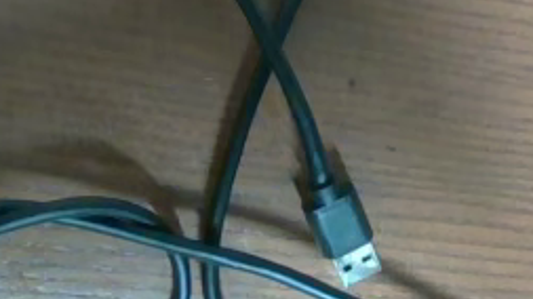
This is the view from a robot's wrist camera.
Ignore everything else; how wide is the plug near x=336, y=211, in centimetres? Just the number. 1.5
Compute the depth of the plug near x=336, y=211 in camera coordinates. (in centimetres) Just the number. 18.9
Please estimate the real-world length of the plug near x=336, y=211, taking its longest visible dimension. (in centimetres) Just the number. 2.9
